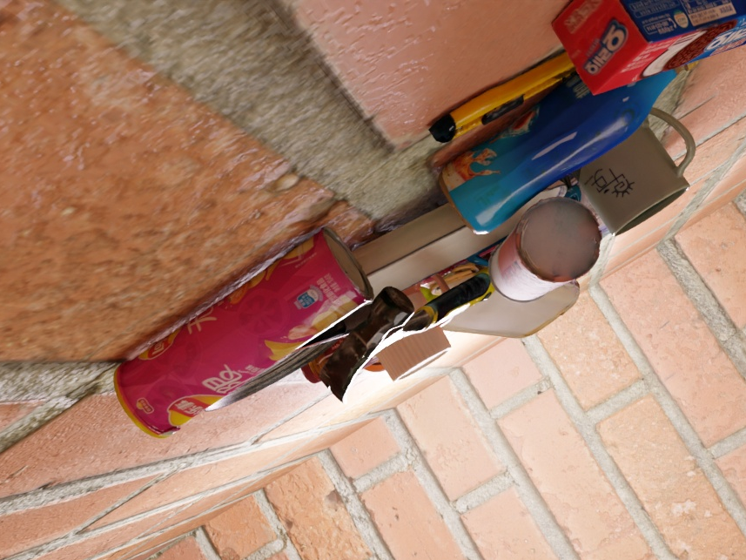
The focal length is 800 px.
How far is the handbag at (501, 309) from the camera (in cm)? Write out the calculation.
Opposite edges: (450, 321), (572, 307)
True size across the line of sight ≈ 14.9 cm
Apparent size = √((572 - 450)² + (321 - 307)²) = 123 px
Depth = focal length × true size / apparent size = 800 × 14.9 / 123 = 96.9 cm
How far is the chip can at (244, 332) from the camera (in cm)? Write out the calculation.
Opposite edges: (129, 417), (359, 263)
True size across the line of sight ≈ 22.1 cm
Apparent size = √((359 - 129)² + (417 - 263)²) = 277 px
Depth = focal length × true size / apparent size = 800 × 22.1 / 277 = 63.8 cm
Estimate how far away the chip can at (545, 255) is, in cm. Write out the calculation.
Opposite edges: (584, 205), (513, 300)
True size across the line of sight ≈ 10.8 cm
Apparent size = √((584 - 513)² + (300 - 205)²) = 119 px
Depth = focal length × true size / apparent size = 800 × 10.8 / 119 = 72.6 cm
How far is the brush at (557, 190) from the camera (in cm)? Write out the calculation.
Opposite edges: (467, 260), (578, 184)
True size across the line of sight ≈ 14.6 cm
Apparent size = √((578 - 467)² + (260 - 184)²) = 135 px
Depth = focal length × true size / apparent size = 800 × 14.6 / 135 = 86.5 cm
